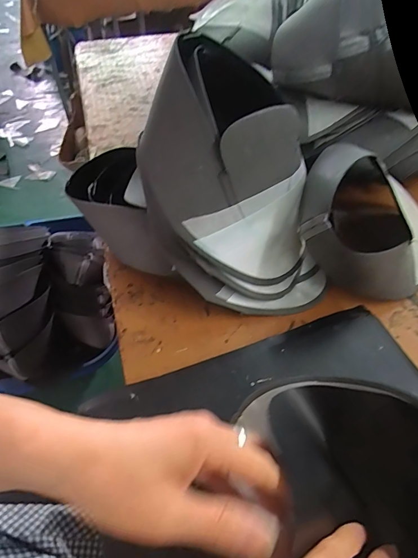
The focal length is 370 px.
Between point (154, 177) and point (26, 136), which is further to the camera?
point (26, 136)

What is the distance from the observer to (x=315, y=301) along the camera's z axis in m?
0.42

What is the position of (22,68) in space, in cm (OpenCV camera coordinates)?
(-115.6, -130.6, 227.6)

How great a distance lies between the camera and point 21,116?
6.707ft

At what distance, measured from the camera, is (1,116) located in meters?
2.04

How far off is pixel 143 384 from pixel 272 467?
0.16 metres

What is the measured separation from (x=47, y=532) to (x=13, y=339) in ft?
1.89

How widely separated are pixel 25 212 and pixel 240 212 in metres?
1.49

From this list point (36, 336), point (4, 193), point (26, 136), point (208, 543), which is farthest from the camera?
point (26, 136)

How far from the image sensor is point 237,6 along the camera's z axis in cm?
61.7

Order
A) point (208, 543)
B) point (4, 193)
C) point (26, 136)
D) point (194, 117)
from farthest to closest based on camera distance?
point (26, 136), point (4, 193), point (194, 117), point (208, 543)

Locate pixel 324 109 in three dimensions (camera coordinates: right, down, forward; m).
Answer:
(0.161, -0.237, 0.512)

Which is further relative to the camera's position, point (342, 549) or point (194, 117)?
point (194, 117)

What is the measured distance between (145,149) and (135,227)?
83 millimetres

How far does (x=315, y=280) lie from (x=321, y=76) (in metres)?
0.24

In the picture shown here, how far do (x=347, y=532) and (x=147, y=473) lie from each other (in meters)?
0.15

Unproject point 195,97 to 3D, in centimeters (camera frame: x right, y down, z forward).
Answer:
(-1.1, -15.3, 30.9)

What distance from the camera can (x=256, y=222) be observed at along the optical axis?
0.38 metres

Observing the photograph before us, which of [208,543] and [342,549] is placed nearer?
[208,543]

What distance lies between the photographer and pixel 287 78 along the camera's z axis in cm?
44.5

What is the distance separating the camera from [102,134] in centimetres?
65.0

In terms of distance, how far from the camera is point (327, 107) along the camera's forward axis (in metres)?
0.52

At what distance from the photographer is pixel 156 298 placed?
0.43 metres
